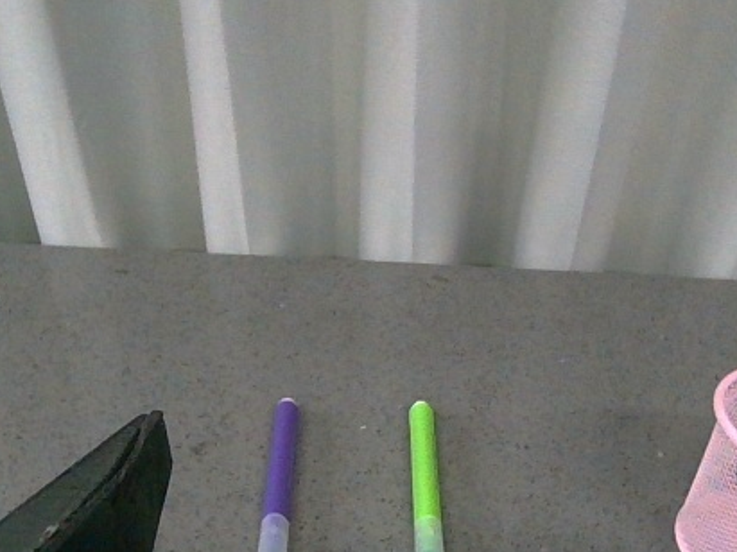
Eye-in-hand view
Q: wrist cam says up or down from the gripper's centerline for the lime-green marker?
A: down
Q: In the direction the gripper is pointing, how far off is the lime-green marker?
A: 25.7 cm
